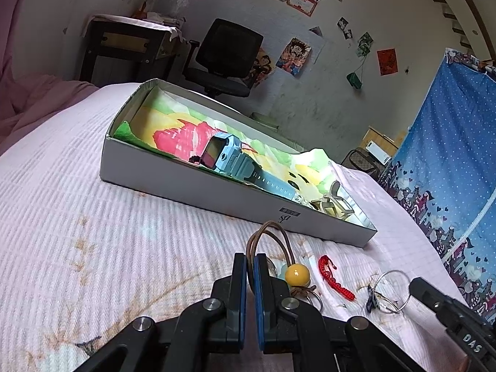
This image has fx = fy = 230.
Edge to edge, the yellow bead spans 0.017 m.
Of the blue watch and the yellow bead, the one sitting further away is the blue watch.
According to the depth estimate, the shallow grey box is 0.139 m from the camera.
